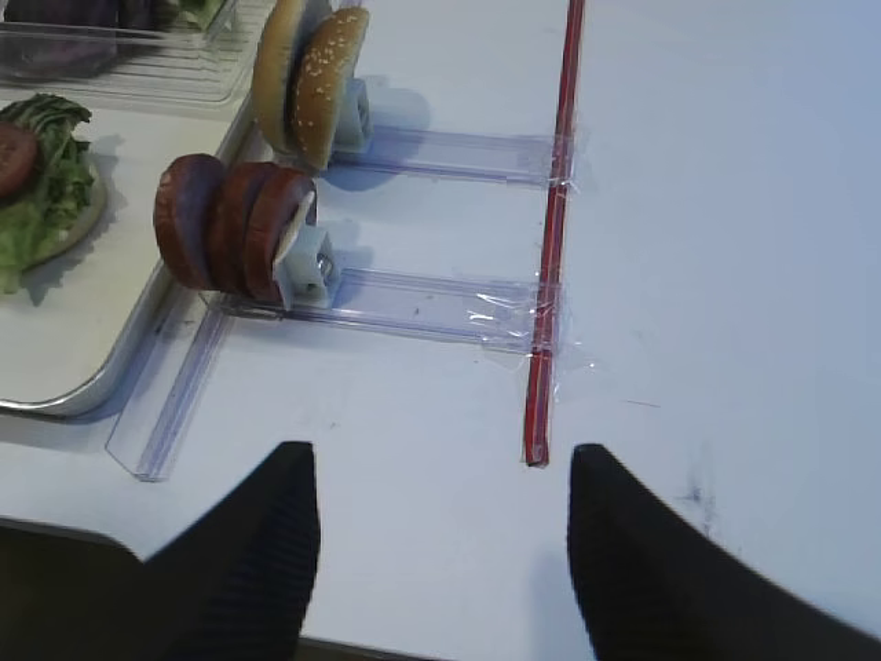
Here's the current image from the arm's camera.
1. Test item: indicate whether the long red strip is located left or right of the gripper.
right
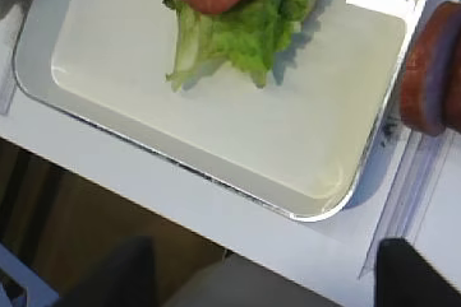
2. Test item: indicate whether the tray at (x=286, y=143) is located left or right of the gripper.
right
